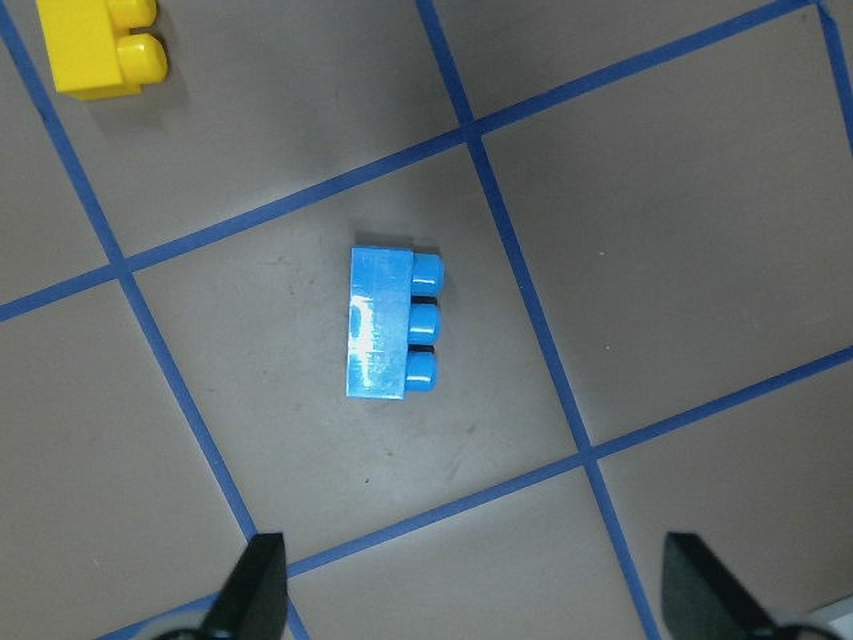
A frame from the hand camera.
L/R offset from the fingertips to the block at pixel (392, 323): Left 4 centimetres
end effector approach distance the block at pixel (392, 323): 23 centimetres
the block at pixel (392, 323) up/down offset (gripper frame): Up 3 centimetres
